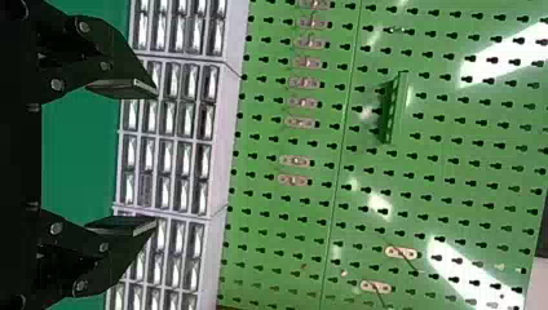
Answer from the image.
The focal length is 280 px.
Depth-wise, the spot at [142, 147] or the spot at [322, 30]: which comes first? Use a full sentence.

Of the spot at [322, 30] and the spot at [142, 147], the one nearer the lens is the spot at [142, 147].

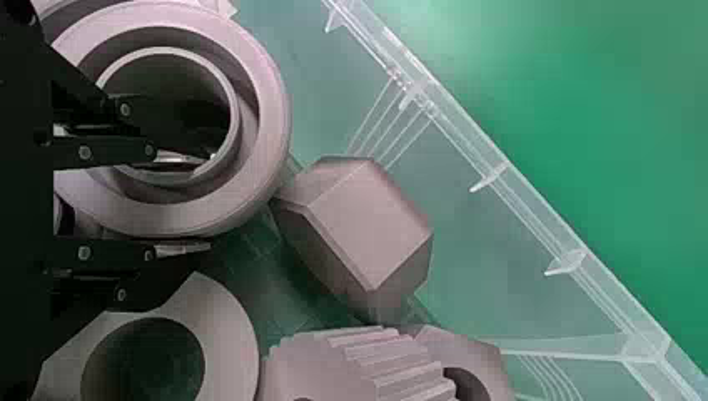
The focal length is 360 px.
Depth-wise, the spot at [601, 296] or the spot at [308, 64]: which comes first? Use a full sentence.

Of the spot at [308, 64] and the spot at [601, 296], the one nearer the lens is the spot at [601, 296].

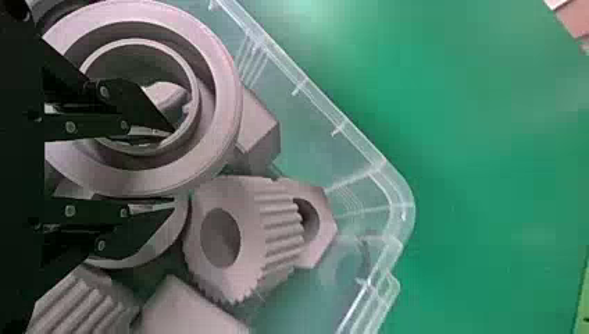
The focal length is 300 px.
Depth-wise, the spot at [554, 61] or the spot at [557, 247]: which comes first? Use a full sentence.

Of the spot at [557, 247] and the spot at [554, 61], the one nearer the lens is the spot at [557, 247].

